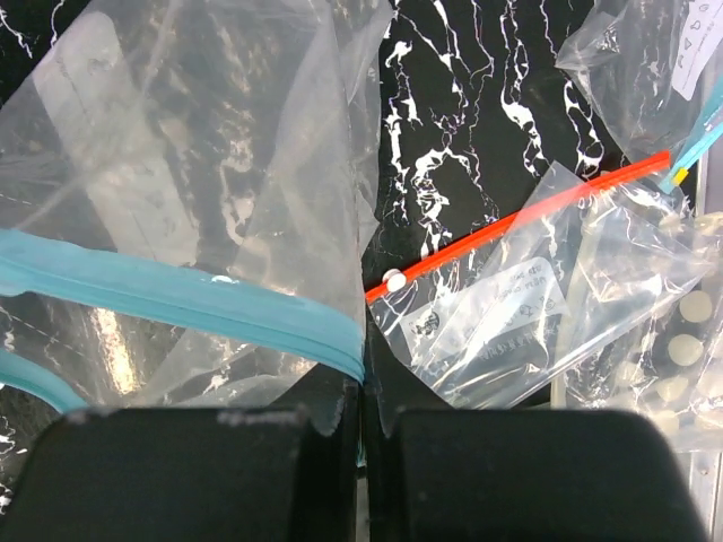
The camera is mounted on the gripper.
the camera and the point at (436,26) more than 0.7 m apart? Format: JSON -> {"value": false}
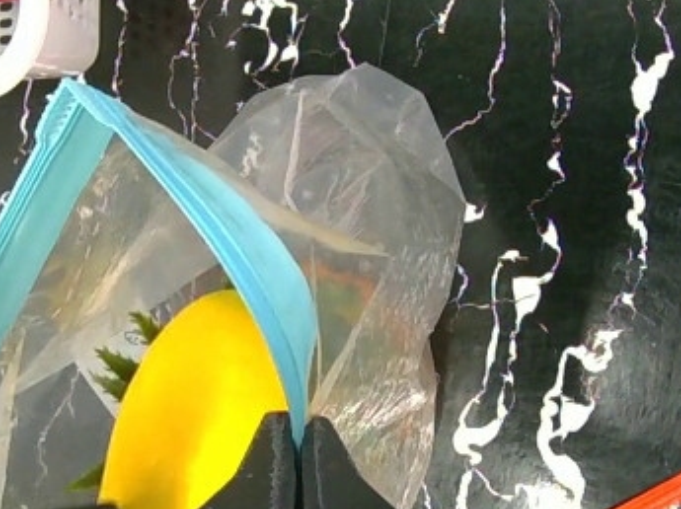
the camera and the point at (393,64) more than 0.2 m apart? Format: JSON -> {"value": true}
